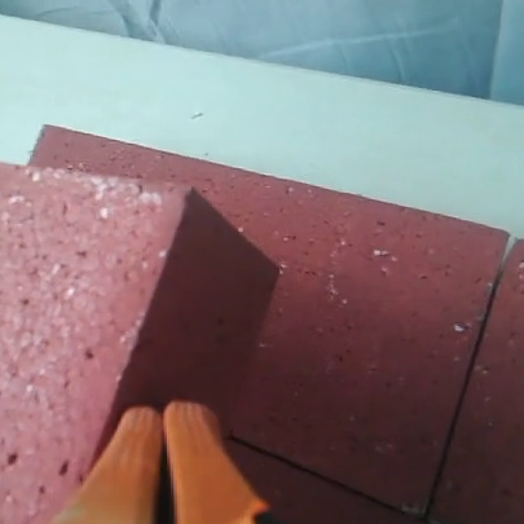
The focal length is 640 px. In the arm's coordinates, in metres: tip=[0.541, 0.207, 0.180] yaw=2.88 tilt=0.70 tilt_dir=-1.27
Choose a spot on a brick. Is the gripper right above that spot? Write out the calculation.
Brick: at (511, 492)
Where the gripper would land: (313, 442)
Gap right in the image ≈ 0.069 m
Gap up in the image ≈ -0.016 m
Image right, in the arm's axes = (cos(yaw), sin(yaw)) = (cos(2.88), sin(2.88)) = (-0.966, 0.259)
Image up, in the arm's axes = (-sin(yaw), cos(yaw)) = (-0.259, -0.966)
Move = gap right × image right + gap up × image up = 0.069 × (-0.966, 0.259) + (-0.016) × (-0.259, -0.966) = (-0.063, 0.033) m
Goal = tip + move = (0.541, 0.207) + (-0.063, 0.033) = (0.478, 0.240) m
Length of the move = √((-0.063)² + 0.033²) = 0.071 m
Lined up (within 0.02 m)? 0.071 ≥ 0.02, so no
